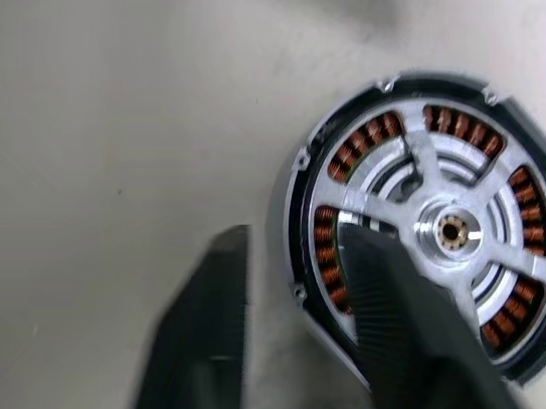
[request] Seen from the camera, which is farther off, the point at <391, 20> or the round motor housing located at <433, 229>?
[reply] point at <391, 20>
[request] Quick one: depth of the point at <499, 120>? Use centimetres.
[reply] 12.8
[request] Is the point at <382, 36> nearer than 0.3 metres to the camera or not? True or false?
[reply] True
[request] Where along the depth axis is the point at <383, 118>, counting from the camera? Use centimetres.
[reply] 12.4
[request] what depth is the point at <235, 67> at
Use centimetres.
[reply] 14.1
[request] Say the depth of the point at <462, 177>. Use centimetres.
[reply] 12.5
